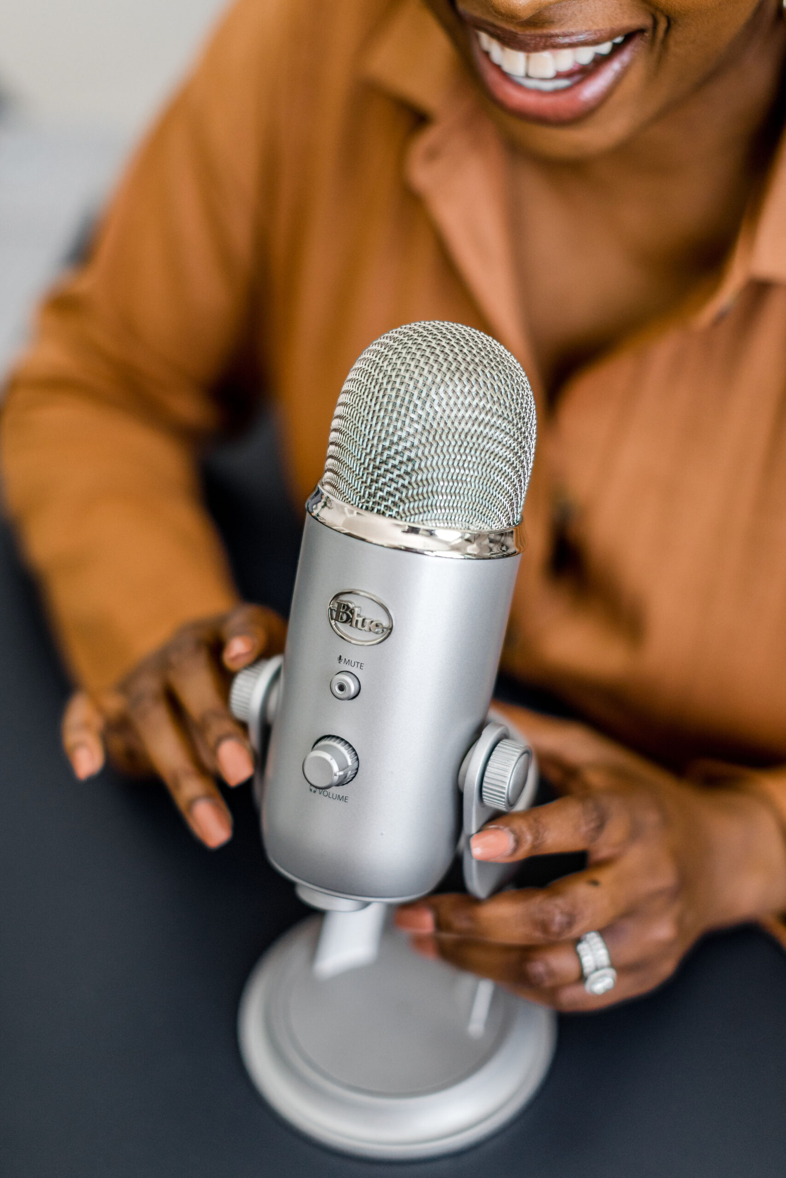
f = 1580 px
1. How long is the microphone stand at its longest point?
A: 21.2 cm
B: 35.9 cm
A: 21.2 cm
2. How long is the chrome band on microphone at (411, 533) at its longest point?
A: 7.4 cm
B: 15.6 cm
A: 7.4 cm
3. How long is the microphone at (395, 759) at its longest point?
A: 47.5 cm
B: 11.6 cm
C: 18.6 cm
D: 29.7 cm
D: 29.7 cm
